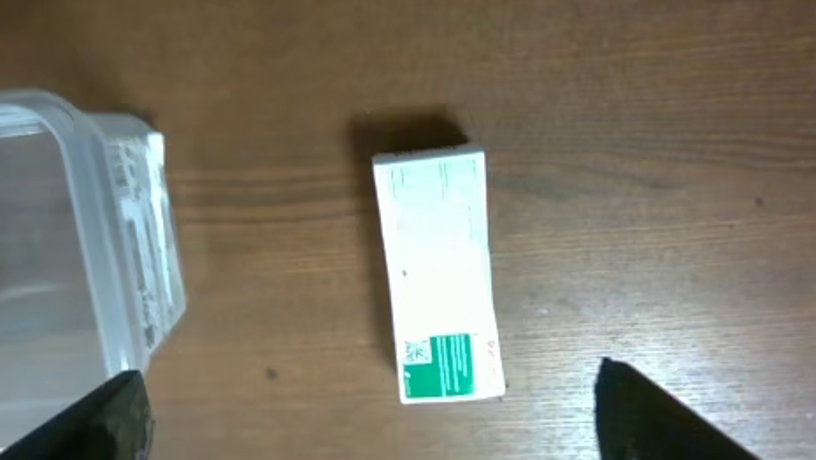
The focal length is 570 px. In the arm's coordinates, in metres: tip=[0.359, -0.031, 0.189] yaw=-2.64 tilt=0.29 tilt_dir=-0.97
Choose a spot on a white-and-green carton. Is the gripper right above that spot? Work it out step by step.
White-and-green carton: pixel (430, 183)
Spot straight below the gripper: (363, 205)
Offset right in the picture ≈ 0.031 m
Offset up in the picture ≈ 0.016 m
Picture right, in the arm's axes = (cos(yaw), sin(yaw)) = (cos(-2.64), sin(-2.64)) = (-0.877, -0.481)
Picture up, in the arm's axes = (-sin(yaw), cos(yaw)) = (0.481, -0.877)
Move = offset right · picture right + offset up · picture up = 0.031 · (-0.877, -0.481) + 0.016 · (0.481, -0.877) = (-0.019, -0.029) m
New position = tip + move = (0.359, -0.031) + (-0.019, -0.029) = (0.340, -0.060) m
Length of the move = √((-0.019)² + (-0.029)²) = 0.035 m
Lined up (within 0.02 m)? 0.035 ≥ 0.02, so no
